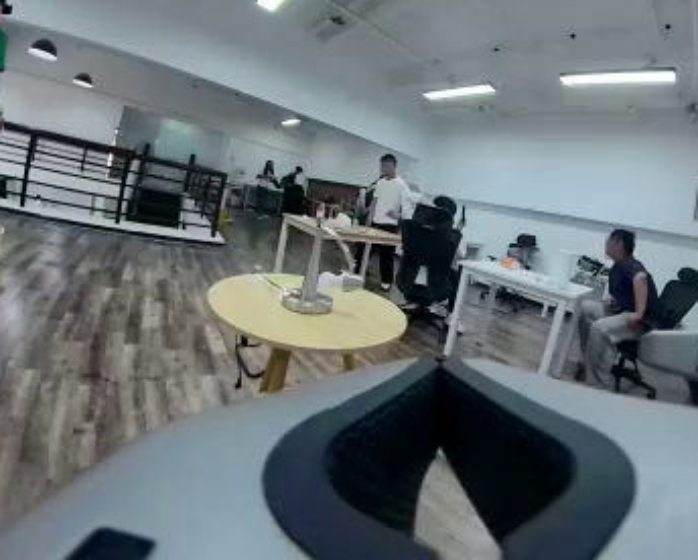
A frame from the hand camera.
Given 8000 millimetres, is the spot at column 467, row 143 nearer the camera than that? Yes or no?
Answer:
Yes.
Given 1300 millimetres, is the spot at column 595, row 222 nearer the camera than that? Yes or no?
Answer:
No.
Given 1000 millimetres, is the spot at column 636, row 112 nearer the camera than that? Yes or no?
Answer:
No.
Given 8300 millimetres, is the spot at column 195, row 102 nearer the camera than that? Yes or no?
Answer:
Yes.
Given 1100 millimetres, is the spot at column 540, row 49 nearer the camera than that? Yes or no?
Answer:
No.
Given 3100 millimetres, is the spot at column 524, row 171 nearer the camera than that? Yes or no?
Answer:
No.
